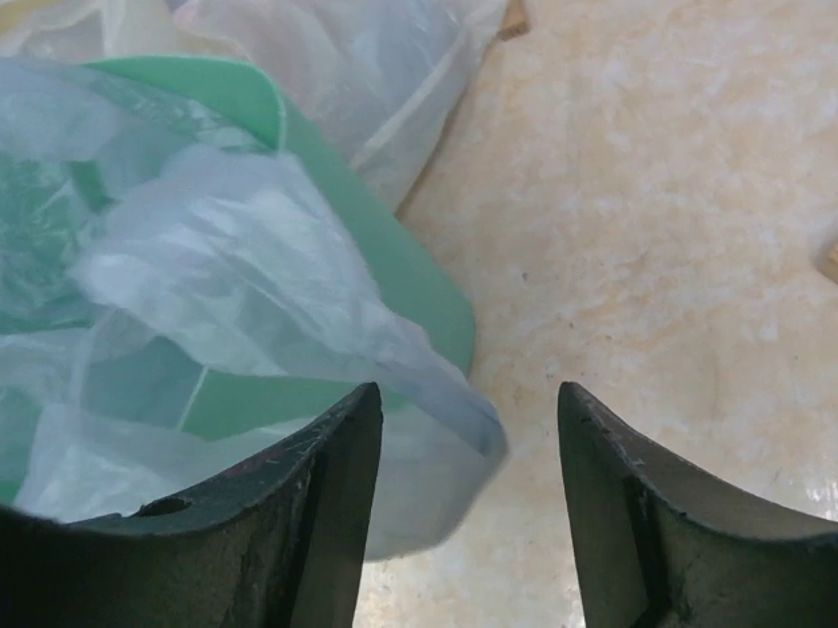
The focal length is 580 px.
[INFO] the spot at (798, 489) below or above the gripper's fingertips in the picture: below
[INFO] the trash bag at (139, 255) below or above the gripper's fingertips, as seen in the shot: above
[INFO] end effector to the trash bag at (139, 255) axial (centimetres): 5
